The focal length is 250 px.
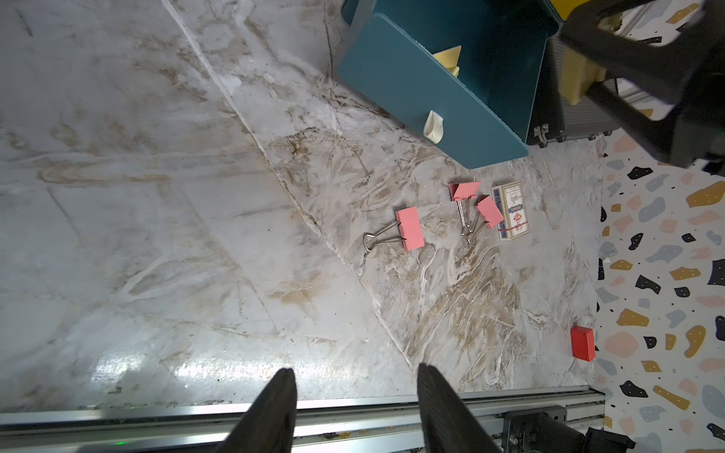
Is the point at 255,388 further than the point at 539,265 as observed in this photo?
No

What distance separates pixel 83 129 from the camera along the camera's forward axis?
0.194 metres

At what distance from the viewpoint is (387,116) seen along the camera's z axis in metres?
0.333

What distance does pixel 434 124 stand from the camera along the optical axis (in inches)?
8.66

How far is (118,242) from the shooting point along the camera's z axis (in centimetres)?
20.1

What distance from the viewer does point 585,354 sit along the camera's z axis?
0.529 metres

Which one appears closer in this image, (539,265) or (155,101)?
(155,101)

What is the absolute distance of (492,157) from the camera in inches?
10.23

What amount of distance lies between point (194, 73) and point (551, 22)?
1.149 feet

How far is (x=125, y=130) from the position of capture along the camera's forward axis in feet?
0.674

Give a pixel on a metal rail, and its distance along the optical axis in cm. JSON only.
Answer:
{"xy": [156, 411], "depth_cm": 20.9}

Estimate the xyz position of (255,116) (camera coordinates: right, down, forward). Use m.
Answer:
(-0.102, -0.112, 0.253)

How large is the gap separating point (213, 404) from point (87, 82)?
0.266 metres

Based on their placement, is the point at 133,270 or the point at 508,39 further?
the point at 508,39

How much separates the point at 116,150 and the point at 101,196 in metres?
0.037

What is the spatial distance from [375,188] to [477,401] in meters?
0.351

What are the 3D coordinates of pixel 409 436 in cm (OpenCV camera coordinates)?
(6.6, 24.4, 33.0)

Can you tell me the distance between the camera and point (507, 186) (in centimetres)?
42.4
